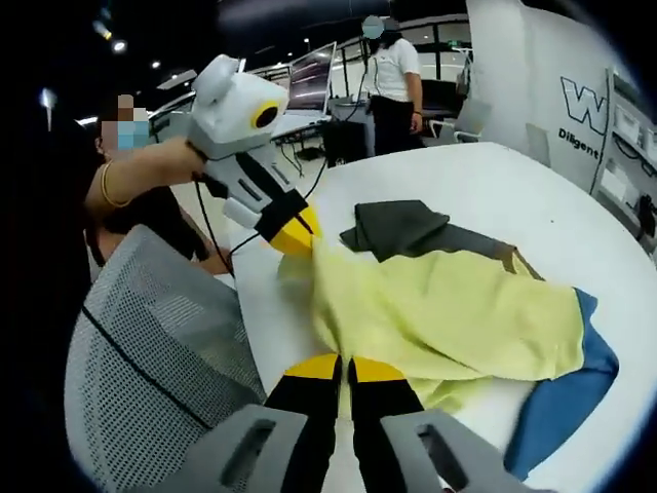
Camera distance of point (203,109)?
Answer:
11.2 centimeters
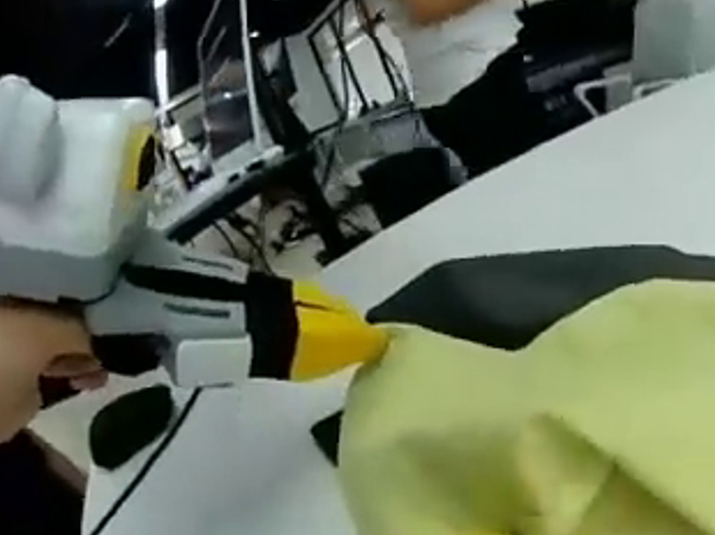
Camera distance of point (307,418)?
Answer:
25.7 centimeters
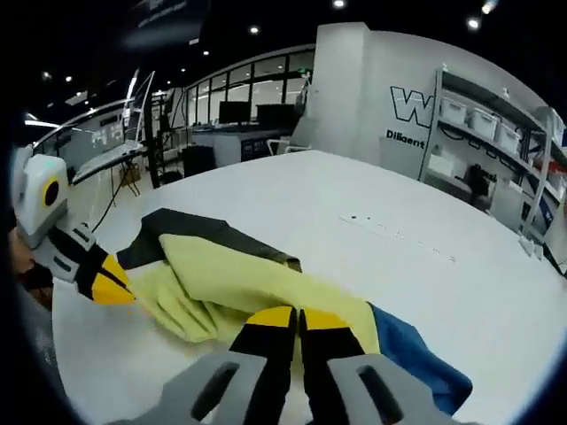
Camera distance of point (254,305)?
Answer:
12.2 centimeters
